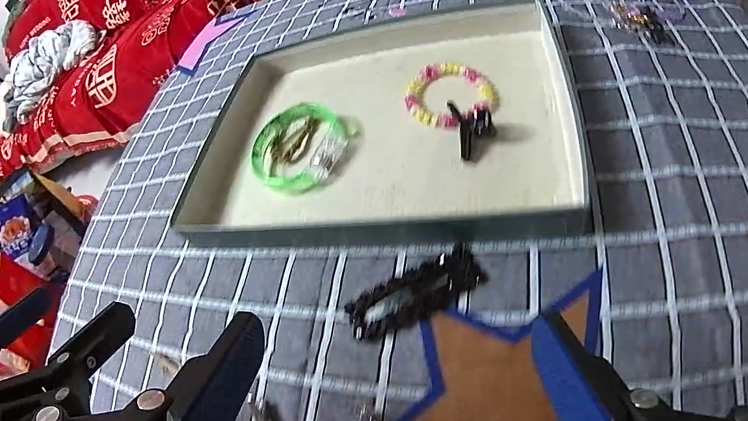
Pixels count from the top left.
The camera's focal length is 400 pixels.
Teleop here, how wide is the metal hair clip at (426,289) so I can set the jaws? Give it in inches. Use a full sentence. The metal hair clip at (426,289) measures 1.1 inches across.
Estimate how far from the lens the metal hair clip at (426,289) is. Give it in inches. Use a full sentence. The estimated depth of the metal hair clip at (426,289) from the camera is 8.7 inches.
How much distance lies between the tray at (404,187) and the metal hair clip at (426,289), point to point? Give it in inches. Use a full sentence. Measured point to point, the tray at (404,187) and the metal hair clip at (426,289) are 3.0 inches apart.
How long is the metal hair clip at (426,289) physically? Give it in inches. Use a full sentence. Taking its longest dimension, the metal hair clip at (426,289) measures about 3.1 inches.
